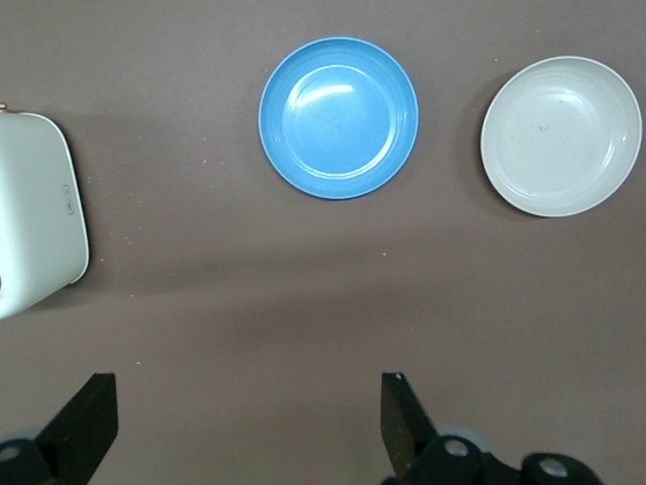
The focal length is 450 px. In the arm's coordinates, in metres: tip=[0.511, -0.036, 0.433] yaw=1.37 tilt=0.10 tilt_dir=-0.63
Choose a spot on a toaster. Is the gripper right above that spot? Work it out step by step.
Toaster: at (1, 152)
Where the gripper would land: (285, 198)
Gap right in the image ≈ -0.283 m
Gap up in the image ≈ 0.076 m
Image right, in the arm's axes = (cos(yaw), sin(yaw)) = (cos(1.37), sin(1.37)) = (0.199, 0.980)
Image up, in the arm's axes = (-sin(yaw), cos(yaw)) = (-0.980, 0.199)
Move = gap right * image right + gap up * image up = -0.283 * (0.199, 0.980) + 0.076 * (-0.980, 0.199) = (-0.131, -0.262) m
New position = tip + move = (0.511, -0.036) + (-0.131, -0.262) = (0.380, -0.298) m
Distance to move = sqrt((-0.131)^2 + (-0.262)^2) = 0.293 m
Lined up (within 0.02 m)? 0.293 >= 0.02, so no
